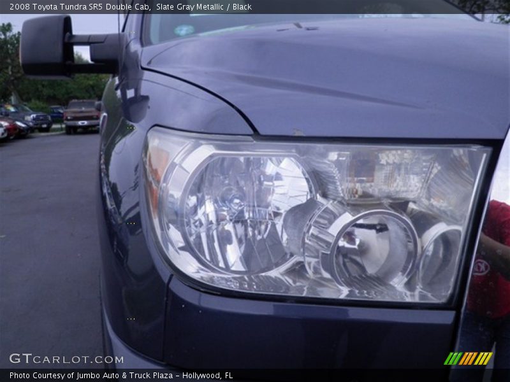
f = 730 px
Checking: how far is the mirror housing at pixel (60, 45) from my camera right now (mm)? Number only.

3175

